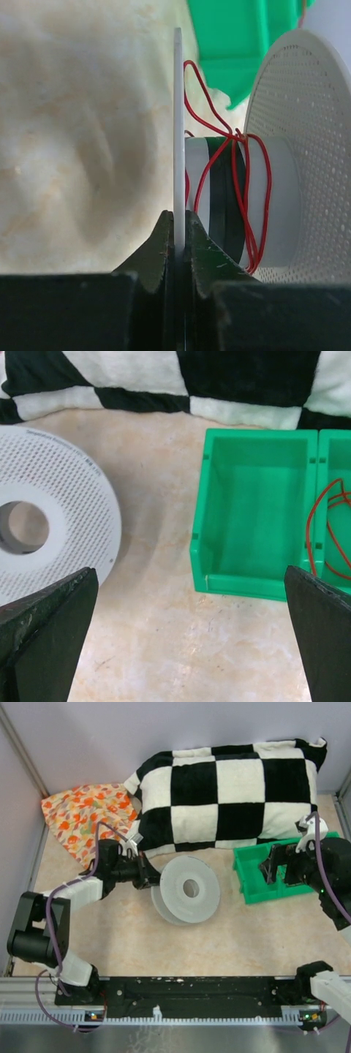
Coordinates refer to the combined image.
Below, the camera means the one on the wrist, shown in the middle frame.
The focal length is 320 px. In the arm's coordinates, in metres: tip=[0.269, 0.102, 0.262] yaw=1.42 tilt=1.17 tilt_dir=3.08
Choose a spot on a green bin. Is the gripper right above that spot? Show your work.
Green bin: pixel (254, 585)
Where the gripper would land: (232, 603)
Gap right in the picture ~ 0.029 m
Gap up in the picture ~ 0.017 m
Picture right, in the arm's axes = (cos(yaw), sin(yaw)) = (cos(1.42), sin(1.42)) = (0.150, 0.989)
Picture up, in the arm's axes = (-sin(yaw), cos(yaw)) = (-0.989, 0.150)
Move = gap right * picture right + gap up * picture up = 0.029 * (0.150, 0.989) + 0.017 * (-0.989, 0.150) = (-0.012, 0.031) m
Target = tip + move = (0.269, 0.102) + (-0.012, 0.031) = (0.257, 0.133) m
Length of the move = sqrt((-0.012)**2 + 0.031**2) = 0.033 m
Lined up (within 0.02 m)? 0.033 >= 0.02, so no
